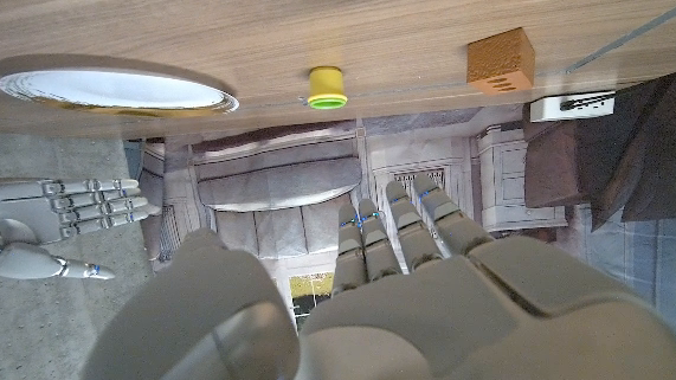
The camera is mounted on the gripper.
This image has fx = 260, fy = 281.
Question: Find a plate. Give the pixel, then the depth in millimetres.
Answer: [114, 89], 389 millimetres

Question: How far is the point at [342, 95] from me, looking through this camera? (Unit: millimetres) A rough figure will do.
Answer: About 371 millimetres

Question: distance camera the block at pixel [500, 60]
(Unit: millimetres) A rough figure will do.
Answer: About 293 millimetres

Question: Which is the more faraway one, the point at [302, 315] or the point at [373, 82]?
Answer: The point at [302, 315]

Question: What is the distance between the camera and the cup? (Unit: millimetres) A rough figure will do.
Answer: About 359 millimetres

